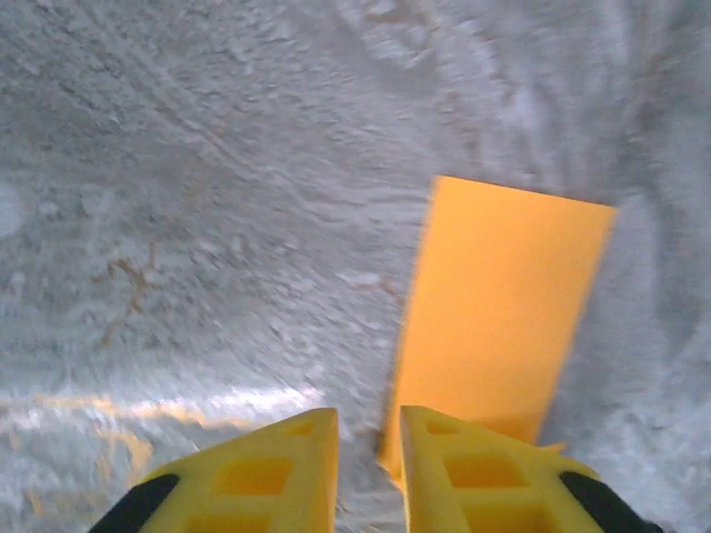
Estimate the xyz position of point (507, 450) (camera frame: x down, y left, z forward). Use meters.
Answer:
(0.029, -0.023, 0.069)

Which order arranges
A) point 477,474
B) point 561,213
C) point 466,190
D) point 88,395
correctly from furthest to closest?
1. point 561,213
2. point 466,190
3. point 88,395
4. point 477,474

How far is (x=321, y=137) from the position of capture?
0.104 meters

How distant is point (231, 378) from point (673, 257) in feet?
0.782

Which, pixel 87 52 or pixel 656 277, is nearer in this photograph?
pixel 87 52

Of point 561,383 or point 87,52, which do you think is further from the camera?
point 561,383

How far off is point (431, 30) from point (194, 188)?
7.1 centimetres

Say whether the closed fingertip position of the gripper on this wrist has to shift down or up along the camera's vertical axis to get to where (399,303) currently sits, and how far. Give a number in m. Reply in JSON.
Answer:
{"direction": "up", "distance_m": 0.024}

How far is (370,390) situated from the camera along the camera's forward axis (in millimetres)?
140

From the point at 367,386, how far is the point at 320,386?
0.018 m

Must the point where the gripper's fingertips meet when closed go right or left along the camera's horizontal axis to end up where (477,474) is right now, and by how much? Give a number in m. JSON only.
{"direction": "right", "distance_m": 0.018}

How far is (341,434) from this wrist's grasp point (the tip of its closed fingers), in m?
0.051

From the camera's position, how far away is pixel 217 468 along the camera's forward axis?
6.5 cm

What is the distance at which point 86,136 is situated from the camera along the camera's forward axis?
79 millimetres

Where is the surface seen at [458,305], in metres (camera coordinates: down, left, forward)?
(0.013, -0.033, 0.149)

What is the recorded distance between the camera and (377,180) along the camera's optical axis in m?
0.116

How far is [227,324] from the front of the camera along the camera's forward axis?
4.18 inches

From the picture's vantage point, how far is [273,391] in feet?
0.393

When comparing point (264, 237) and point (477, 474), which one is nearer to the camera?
point (477, 474)

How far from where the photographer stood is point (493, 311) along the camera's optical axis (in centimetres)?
16.1

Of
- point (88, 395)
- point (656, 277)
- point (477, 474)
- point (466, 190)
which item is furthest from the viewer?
point (656, 277)

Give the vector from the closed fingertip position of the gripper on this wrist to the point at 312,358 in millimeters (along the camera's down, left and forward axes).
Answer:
(-9, 15, 30)

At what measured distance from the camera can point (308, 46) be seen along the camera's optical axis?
0.313 feet

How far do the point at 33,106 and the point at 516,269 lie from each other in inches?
5.71

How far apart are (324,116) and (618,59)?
4.70 inches

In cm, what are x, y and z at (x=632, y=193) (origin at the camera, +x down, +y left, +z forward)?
(-3.2, -11.9, 18.9)

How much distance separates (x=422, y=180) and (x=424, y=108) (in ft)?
0.064
